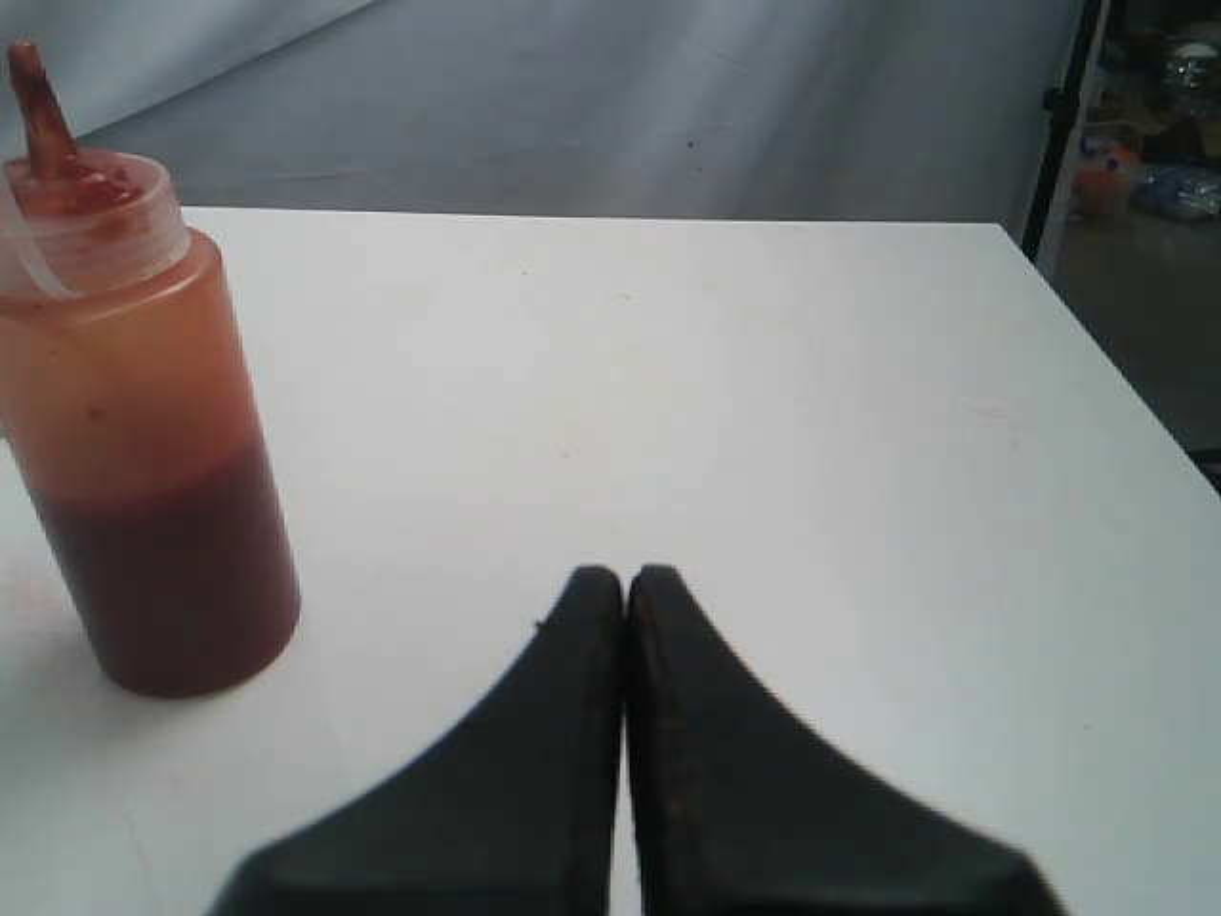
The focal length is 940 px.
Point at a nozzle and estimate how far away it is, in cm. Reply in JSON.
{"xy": [29, 86], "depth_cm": 24.4}
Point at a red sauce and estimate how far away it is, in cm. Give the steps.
Position in the image: (174, 573)
Endpoints: (50, 86), (194, 695)
Size in the image = sqrt((194 - 50)^2 + (695 - 86)^2) = 626 px
Actual size ≈ 21.1 cm
Depth = focal length * actual size / size in the image = 940 * 21.1 / 626 = 31.7 cm
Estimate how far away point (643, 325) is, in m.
0.59
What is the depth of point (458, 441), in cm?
48.4
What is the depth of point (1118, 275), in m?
3.04
